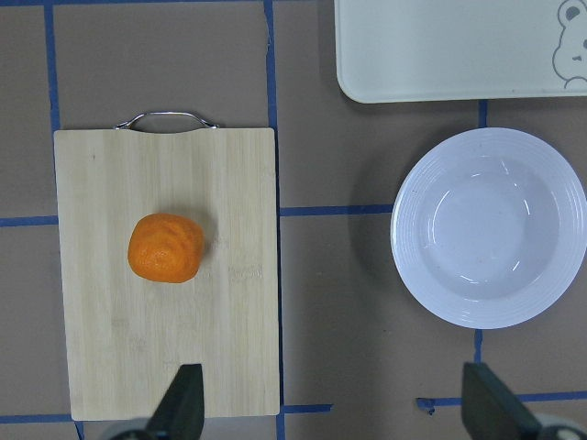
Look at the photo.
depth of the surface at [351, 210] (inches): 19.8
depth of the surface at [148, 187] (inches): 19.0
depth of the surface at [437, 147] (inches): 18.2
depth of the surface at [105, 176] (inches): 18.9
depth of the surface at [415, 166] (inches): 18.3
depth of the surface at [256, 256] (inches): 19.5
